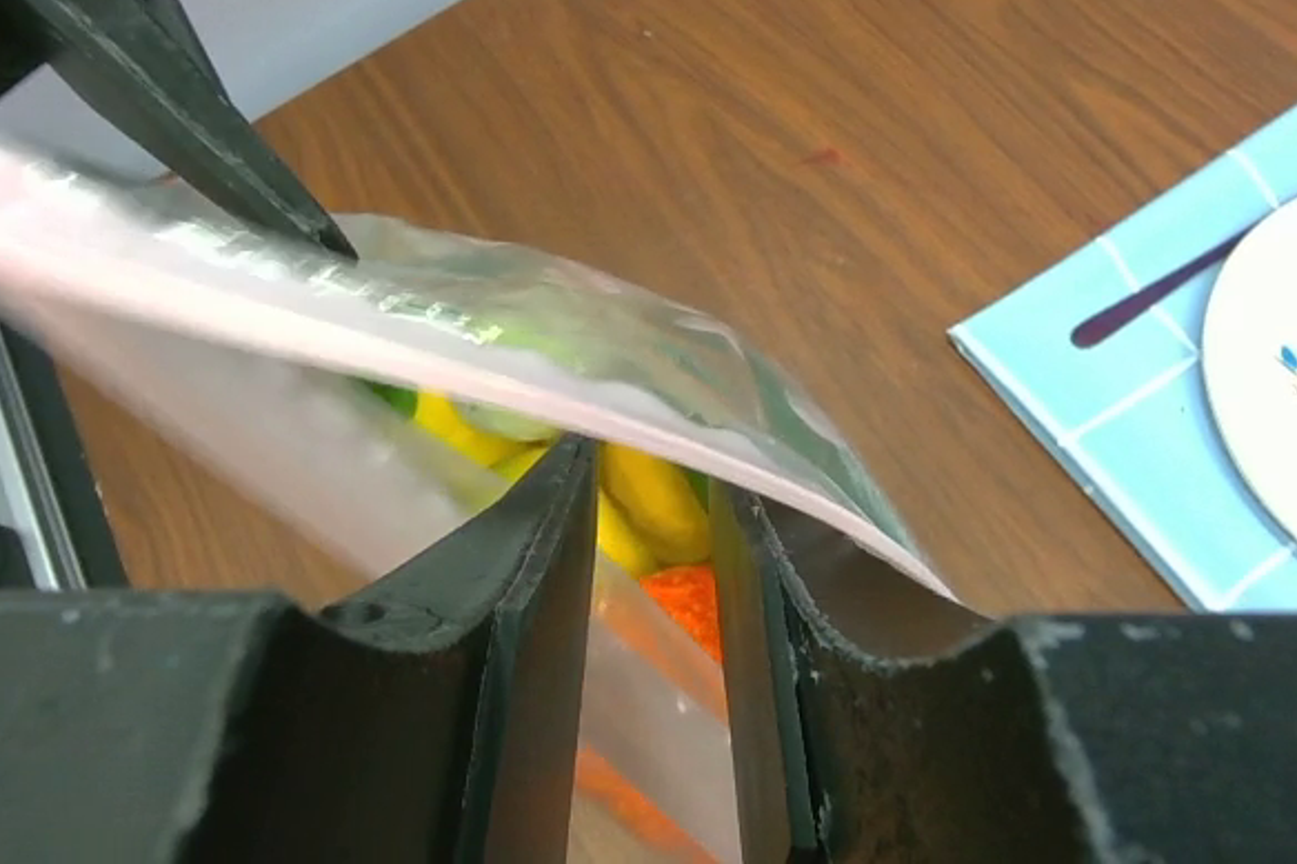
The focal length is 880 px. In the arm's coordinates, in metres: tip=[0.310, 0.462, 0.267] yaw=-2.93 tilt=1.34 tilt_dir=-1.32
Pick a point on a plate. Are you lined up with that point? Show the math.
Plate: at (1278, 309)
Going straight down, the gripper lands at: (734, 647)
Offset right in the image ~ 0.247 m
Offset up in the image ~ 0.136 m
Image right, in the arm's axes = (cos(yaw), sin(yaw)) = (cos(-2.93), sin(-2.93)) = (-0.978, -0.210)
Image up, in the arm's axes = (-sin(yaw), cos(yaw)) = (0.210, -0.978)
Move = offset right * image right + offset up * image up = 0.247 * (-0.978, -0.210) + 0.136 * (0.210, -0.978) = (-0.213, -0.185) m
New position = tip + move = (0.310, 0.462) + (-0.213, -0.185) = (0.097, 0.277) m
Length of the move = sqrt((-0.213)**2 + (-0.185)**2) = 0.282 m
Lined up (within 0.02 m)? 0.282 >= 0.02, so no
